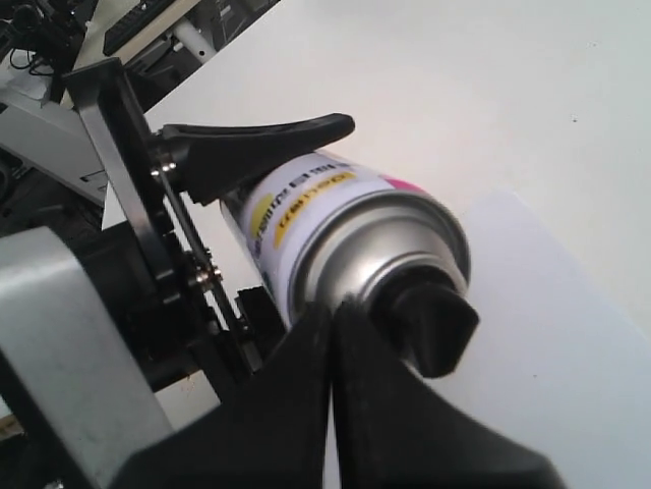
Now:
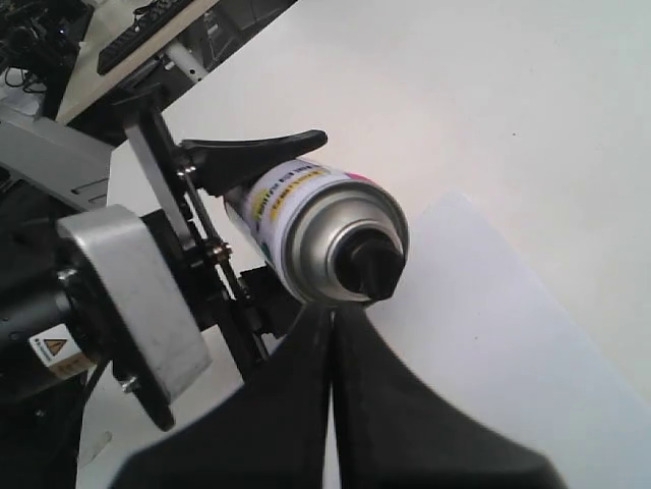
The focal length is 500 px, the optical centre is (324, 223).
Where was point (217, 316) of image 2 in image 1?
[200, 360]
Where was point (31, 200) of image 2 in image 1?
[42, 185]
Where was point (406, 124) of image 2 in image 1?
[439, 109]
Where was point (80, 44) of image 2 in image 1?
[87, 24]
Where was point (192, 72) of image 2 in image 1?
[202, 54]
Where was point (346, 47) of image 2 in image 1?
[367, 21]
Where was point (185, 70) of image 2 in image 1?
[194, 52]
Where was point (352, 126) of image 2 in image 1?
[374, 111]
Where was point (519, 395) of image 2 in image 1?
[595, 464]
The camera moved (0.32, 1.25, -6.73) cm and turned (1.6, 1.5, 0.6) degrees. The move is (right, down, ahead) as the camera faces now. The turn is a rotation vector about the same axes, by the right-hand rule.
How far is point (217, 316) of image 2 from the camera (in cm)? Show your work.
Same point in image 1: (200, 360)
Lens distortion: small
With the camera's turn undone = (200, 360) rotated by (-1.6, -1.5, -0.6) degrees = (186, 378)
Disparity in y = 378 − 316 = 62 px
Pixels from centre = 378 − 223 = 155 px
Depth = (focal length × move down − pixels from centre × move ahead) ÷ disparity = (500 × 1.25 − 155 × (-6.73)) ÷ 62 = (625 − (-1043.15)) ÷ 62 = 1668.15 ÷ 62 = 26.9 cm
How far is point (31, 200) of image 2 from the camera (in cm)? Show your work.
Same point in image 1: (42, 185)
Lens distortion: small
With the camera's turn undone = (42, 185) rotated by (-1.6, -1.5, -0.6) degrees = (25, 202)
Disparity in x = 25 − 31 = -6 px, too small to triangulate
Depth ≈ 310.9 cm
